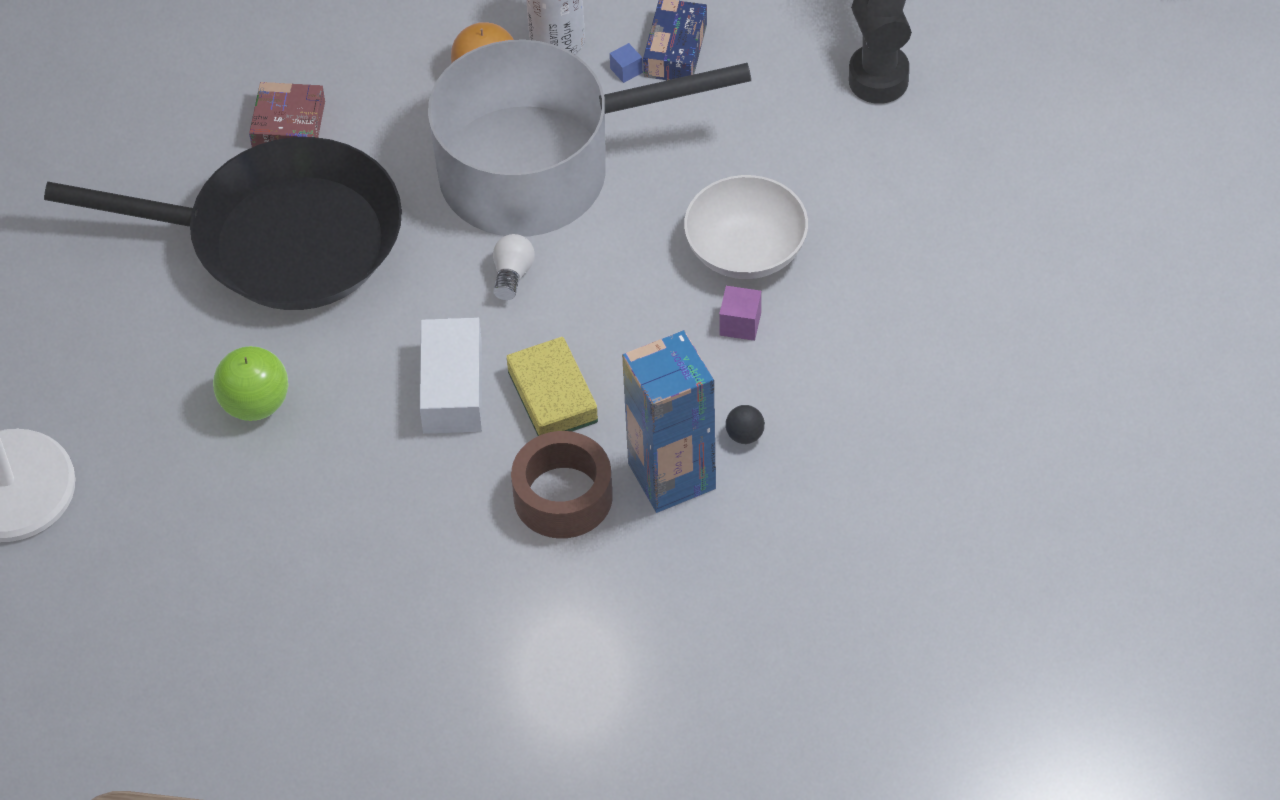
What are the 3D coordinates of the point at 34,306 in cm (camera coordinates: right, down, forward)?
(-68.3, -10.5, 384.9)

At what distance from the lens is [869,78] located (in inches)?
156.05

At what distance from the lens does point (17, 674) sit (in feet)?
11.708

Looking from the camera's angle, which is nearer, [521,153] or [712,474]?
[712,474]

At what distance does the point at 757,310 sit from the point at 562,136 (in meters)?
0.360

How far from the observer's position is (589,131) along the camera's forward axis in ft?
13.015

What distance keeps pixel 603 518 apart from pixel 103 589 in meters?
0.537

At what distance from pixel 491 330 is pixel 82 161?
0.546 m

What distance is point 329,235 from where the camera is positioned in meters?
3.891

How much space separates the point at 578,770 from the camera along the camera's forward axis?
3484 millimetres

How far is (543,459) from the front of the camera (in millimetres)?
3677

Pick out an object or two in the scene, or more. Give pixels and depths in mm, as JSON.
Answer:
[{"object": "box", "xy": [451, 375], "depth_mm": 3717}, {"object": "bowl", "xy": [746, 226], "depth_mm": 3881}]

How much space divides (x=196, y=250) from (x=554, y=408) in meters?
0.459

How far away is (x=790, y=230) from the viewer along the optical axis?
3.861 meters

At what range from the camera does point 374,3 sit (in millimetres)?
4100

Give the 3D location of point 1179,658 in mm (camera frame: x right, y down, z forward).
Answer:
(560, 268, 3541)
